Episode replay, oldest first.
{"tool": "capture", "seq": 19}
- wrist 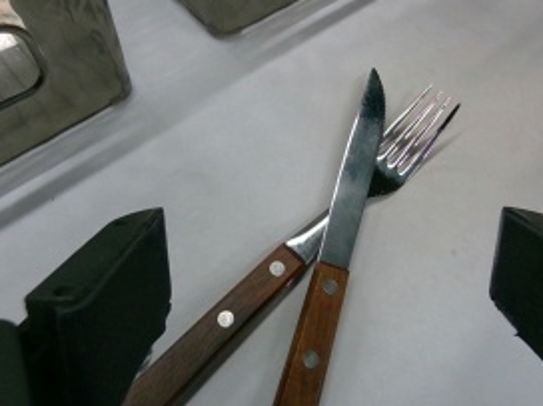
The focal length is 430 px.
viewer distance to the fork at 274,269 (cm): 16.8
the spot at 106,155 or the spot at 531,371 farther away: spot at 106,155
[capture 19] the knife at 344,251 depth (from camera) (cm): 17.5
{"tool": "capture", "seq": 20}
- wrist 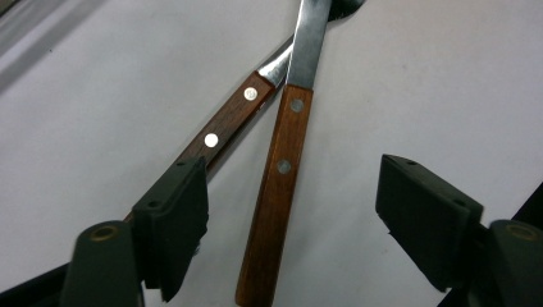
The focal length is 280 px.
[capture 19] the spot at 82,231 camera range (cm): 17.9
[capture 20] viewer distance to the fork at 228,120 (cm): 12.3
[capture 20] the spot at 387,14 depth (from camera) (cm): 14.1
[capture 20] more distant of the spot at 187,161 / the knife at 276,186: knife at 276,186
